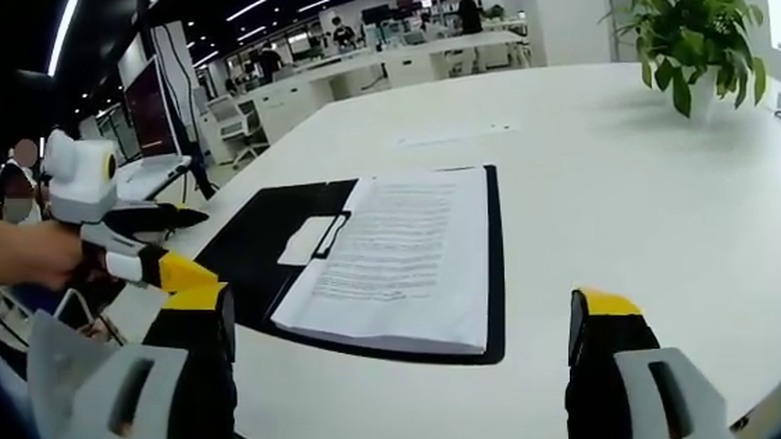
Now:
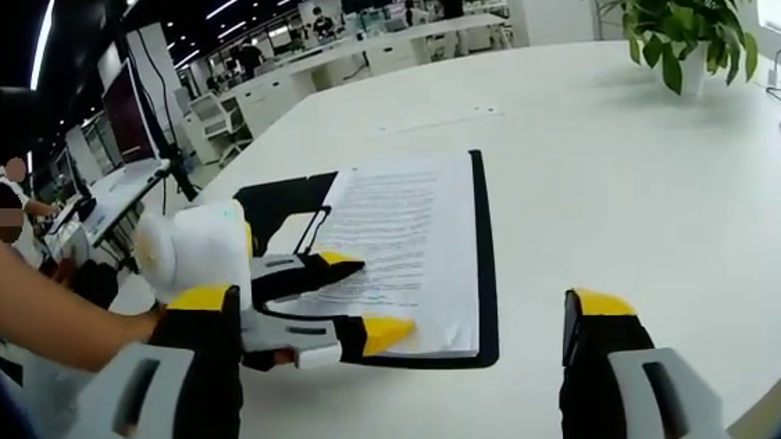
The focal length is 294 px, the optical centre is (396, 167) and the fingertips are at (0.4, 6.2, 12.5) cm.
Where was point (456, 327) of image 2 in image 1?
[465, 326]
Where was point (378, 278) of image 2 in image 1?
[394, 277]
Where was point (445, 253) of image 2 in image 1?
[458, 258]
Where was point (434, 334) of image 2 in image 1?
[444, 332]
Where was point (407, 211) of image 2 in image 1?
[424, 219]
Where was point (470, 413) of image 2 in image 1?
[475, 406]
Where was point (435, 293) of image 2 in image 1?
[447, 294]
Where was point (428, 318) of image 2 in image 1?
[439, 317]
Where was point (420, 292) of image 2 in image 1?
[433, 291]
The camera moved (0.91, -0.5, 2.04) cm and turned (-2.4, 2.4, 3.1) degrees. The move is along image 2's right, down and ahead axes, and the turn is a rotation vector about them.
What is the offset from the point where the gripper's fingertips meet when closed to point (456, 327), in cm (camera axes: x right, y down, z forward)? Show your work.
Same point in image 1: (465, 326)
Lens distortion: large, but it has little effect on this depth
With the camera's turn undone = (465, 326) rotated by (2.4, -2.4, -3.1) degrees = (459, 306)
Disparity in y = 306 - 327 = -21 px
Pixels from centre = 306 - 167 = 139 px
Depth = (focal length × move down - pixels from centre × move ahead) / disparity = (294 × (-0.5) - 139 × 2.04) / (-21) = (-147 - 283.56) / (-21) = -430.56 / (-21) = 20.5 cm
Right of the camera ≈ 4.8 cm
Down from the camera ≈ 12.7 cm
Offset = (right, down, depth) - fingertips = (4.8, 12.7, 20.5) - (0.4, 6.2, 12.5) = (4.4, 6.5, 8.0) cm
Between the fingers? no
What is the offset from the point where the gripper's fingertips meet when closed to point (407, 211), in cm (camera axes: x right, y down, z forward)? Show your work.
Same point in image 1: (424, 219)
Lens distortion: small
With the camera's turn undone = (424, 219) rotated by (2.4, -2.4, -3.1) degrees = (414, 205)
Disparity in x = 414 - 407 = 7 px, too small to triangulate
Estimated depth ≈ 34.2 cm
Right of the camera ≈ 1.4 cm
Down from the camera ≈ 5.3 cm
Offset = (right, down, depth) - fingertips = (1.4, 5.3, 34.2) - (0.4, 6.2, 12.5) = (1.0, -0.9, 21.7) cm
Between the fingers? no
